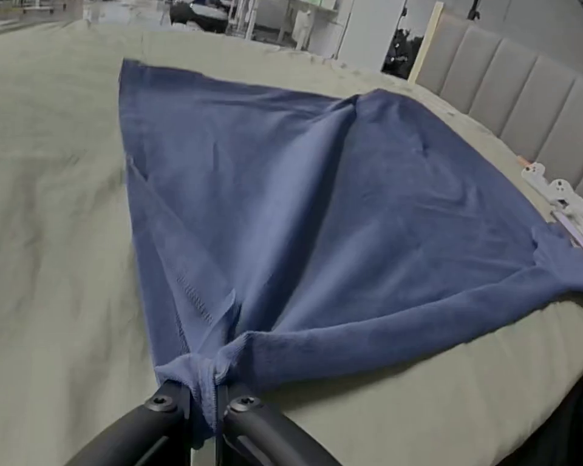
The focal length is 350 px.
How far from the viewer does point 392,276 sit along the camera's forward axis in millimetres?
240

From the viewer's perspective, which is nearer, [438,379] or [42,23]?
[438,379]

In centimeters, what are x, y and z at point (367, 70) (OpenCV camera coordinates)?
(31.0, -60.1, 120.9)

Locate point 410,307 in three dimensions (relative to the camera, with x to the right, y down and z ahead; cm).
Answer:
(7.9, 4.7, 21.8)

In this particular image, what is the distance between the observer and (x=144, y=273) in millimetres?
164

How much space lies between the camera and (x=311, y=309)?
18.9cm

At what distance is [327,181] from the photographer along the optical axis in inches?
12.30

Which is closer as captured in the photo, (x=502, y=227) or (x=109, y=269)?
(x=109, y=269)

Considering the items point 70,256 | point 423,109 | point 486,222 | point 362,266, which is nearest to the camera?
point 70,256

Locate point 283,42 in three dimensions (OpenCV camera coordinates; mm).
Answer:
(15, -2767, 4584)

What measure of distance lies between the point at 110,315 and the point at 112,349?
1.8cm

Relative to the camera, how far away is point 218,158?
0.929ft

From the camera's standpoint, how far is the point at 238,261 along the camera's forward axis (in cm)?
19.8

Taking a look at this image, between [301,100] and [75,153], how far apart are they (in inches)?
14.34

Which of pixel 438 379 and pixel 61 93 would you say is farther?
pixel 61 93

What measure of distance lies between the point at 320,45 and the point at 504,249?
421.8 cm

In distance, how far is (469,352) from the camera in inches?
8.23

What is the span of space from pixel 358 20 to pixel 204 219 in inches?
144.99

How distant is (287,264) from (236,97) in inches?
11.89

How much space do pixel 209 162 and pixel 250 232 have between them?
85 mm

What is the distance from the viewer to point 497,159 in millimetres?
792

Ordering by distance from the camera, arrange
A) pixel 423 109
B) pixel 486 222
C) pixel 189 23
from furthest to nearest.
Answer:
pixel 189 23, pixel 423 109, pixel 486 222

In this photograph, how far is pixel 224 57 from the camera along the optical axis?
0.64 m
